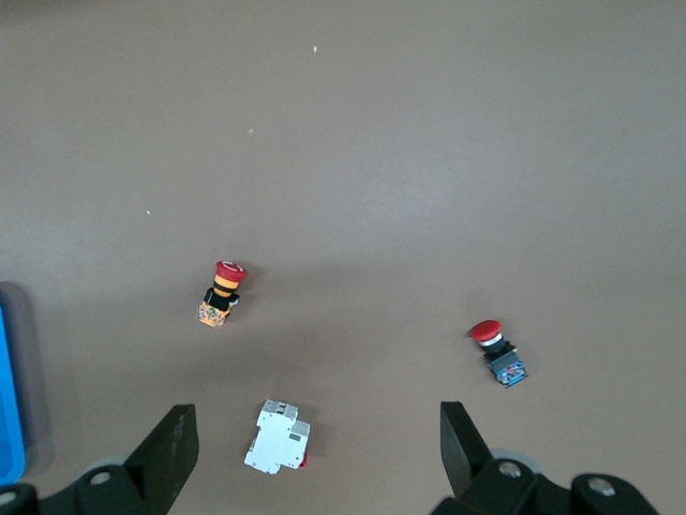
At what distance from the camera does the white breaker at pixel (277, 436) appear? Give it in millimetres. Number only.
509

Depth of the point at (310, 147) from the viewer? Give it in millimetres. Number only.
518

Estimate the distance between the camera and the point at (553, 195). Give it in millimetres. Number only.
515

